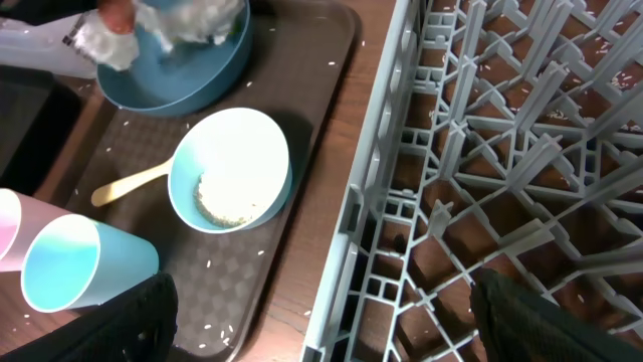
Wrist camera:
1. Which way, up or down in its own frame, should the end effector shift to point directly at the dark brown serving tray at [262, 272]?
down
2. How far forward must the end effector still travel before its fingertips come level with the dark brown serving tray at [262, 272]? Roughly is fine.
about 164 mm
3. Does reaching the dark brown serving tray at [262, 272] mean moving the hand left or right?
left
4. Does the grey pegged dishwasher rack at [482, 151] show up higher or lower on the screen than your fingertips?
higher
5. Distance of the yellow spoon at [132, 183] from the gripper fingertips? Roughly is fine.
about 349 mm
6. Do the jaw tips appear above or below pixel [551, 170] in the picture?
below
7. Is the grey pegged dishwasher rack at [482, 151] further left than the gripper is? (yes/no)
no
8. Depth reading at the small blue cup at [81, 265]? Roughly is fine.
about 315 mm
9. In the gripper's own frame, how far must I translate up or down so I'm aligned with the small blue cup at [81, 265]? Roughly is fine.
down: 136 mm
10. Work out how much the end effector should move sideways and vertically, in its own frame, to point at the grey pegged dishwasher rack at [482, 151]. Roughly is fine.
right: 138 mm and down: 22 mm
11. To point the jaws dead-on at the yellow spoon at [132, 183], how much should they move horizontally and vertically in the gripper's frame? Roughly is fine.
left: 214 mm and down: 87 mm
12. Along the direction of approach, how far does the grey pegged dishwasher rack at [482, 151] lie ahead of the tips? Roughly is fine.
about 190 mm
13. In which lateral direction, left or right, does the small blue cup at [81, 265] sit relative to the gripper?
left
